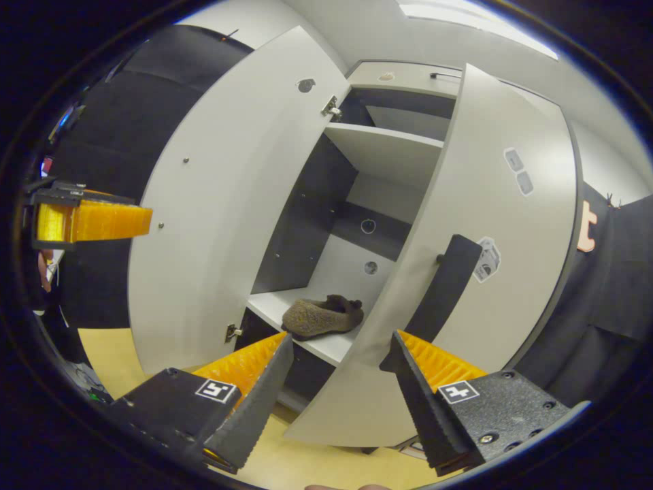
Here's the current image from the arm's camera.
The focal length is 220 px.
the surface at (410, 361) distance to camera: 9.6 centimetres
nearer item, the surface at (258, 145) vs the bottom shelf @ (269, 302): the surface at (258, 145)
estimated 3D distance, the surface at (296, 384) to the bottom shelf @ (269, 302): 24.8 centimetres
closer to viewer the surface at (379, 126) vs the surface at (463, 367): the surface at (463, 367)
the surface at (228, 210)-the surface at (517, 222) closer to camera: the surface at (517, 222)
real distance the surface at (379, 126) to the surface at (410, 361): 65.9 centimetres
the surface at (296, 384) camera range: 42.9 centimetres
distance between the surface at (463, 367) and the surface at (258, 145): 37.7 centimetres
